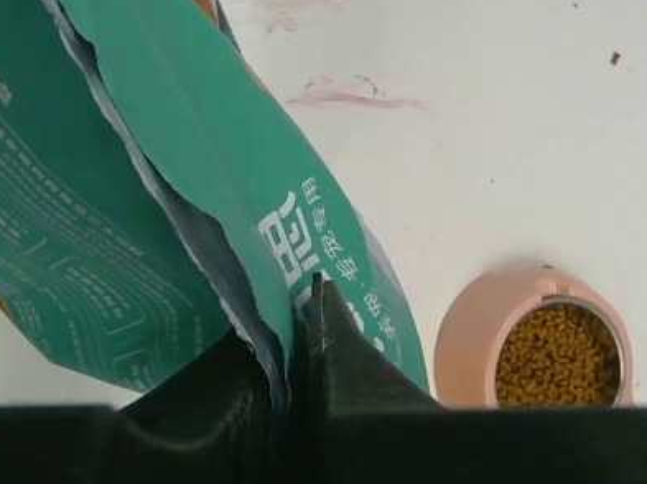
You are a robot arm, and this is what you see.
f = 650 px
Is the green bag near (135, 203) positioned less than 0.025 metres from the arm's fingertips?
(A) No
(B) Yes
A
